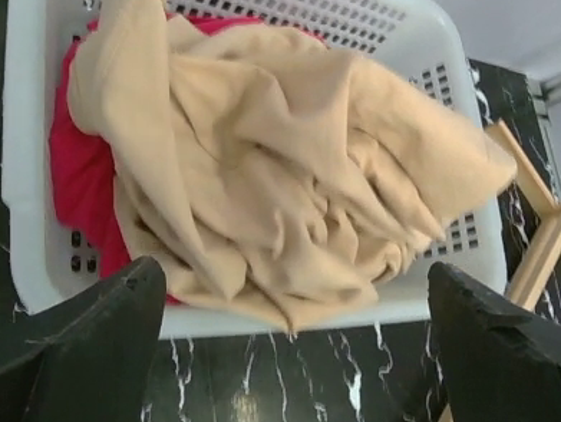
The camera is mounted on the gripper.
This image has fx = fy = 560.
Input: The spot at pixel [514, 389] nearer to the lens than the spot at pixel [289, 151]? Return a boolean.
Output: true
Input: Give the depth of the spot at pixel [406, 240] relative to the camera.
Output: approx. 0.336 m
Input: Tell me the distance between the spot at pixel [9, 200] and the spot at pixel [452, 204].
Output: approx. 0.222 m
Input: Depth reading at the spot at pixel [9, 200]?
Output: approx. 0.254 m
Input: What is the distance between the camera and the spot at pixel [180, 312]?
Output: approx. 0.278 m
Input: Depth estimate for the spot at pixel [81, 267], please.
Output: approx. 0.334 m
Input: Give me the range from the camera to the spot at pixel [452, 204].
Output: approx. 0.306 m
